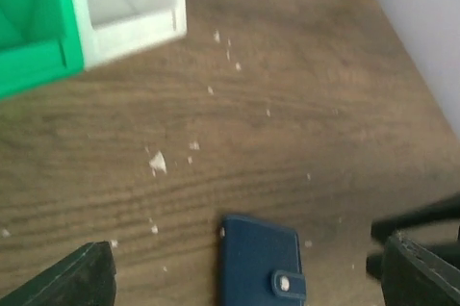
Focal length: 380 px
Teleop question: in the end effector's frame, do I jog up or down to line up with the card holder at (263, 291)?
Down.
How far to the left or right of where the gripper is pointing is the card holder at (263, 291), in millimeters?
Right 12 millimeters.
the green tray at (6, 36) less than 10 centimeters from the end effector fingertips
No.
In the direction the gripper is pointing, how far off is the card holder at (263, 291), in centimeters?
14.1 centimeters.
